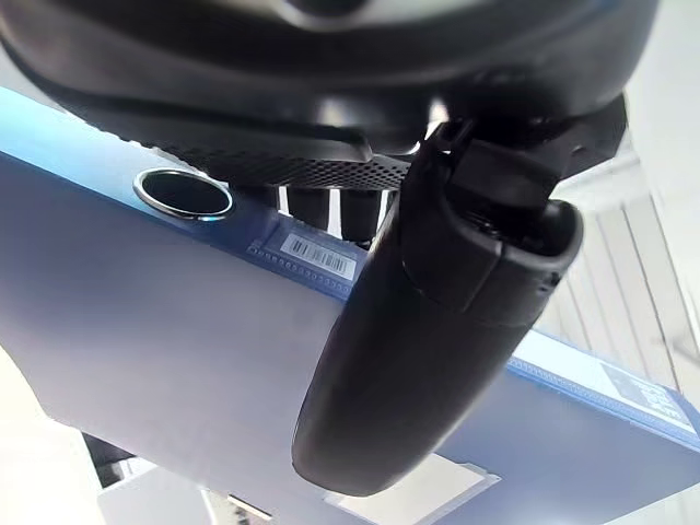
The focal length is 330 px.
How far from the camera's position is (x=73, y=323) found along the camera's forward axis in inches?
5.61

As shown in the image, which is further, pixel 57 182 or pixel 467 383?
pixel 57 182

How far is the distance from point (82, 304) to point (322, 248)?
0.348ft

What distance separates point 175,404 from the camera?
16.6 cm

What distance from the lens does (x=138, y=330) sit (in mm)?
136

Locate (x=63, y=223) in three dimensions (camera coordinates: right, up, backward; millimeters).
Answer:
(-98, 19, -107)

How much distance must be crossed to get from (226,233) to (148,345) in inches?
3.07

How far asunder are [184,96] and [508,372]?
115 mm

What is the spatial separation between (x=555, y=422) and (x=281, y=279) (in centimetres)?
11.3

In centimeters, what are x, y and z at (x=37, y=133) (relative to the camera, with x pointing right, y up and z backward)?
(-10.0, 4.5, -9.9)

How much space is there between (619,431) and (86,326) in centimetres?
21.6

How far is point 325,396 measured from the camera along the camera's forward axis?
0.245 feet

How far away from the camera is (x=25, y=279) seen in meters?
0.129

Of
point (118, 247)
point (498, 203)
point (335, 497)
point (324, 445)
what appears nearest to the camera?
point (498, 203)

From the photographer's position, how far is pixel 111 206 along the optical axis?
97 millimetres

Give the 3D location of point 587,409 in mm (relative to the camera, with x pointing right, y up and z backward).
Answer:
(78, -45, -115)

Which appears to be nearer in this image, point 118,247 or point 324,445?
point 324,445

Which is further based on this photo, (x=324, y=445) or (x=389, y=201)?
(x=389, y=201)

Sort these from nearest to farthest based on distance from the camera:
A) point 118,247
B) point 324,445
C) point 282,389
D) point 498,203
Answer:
point 498,203 < point 324,445 < point 118,247 < point 282,389

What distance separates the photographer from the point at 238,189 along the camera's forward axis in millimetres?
107

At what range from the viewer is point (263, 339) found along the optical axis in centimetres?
11.8

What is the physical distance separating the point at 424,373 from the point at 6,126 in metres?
0.139

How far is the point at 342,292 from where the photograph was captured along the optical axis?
98mm
